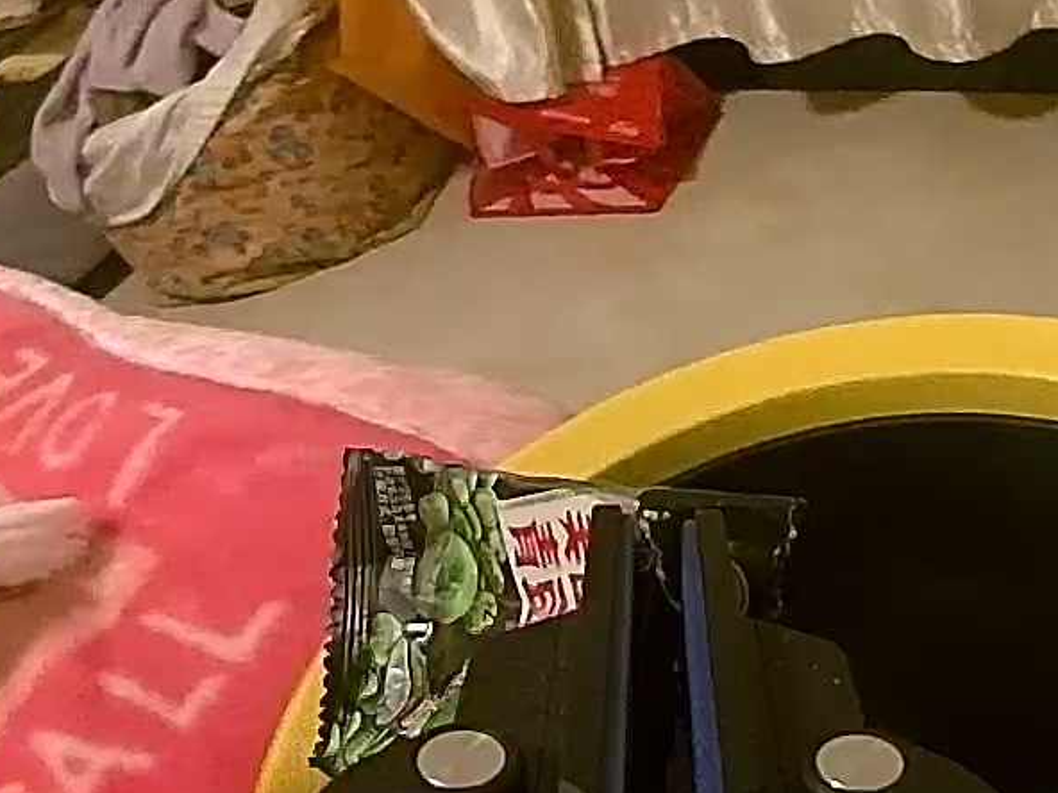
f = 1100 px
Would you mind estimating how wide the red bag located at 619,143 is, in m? 0.185 meters
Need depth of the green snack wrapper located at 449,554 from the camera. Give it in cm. 14.5 centimeters
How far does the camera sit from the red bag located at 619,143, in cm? 152.5 centimeters
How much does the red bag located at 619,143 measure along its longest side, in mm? 343 millimeters
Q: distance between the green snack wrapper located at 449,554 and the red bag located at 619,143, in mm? 1397 millimeters
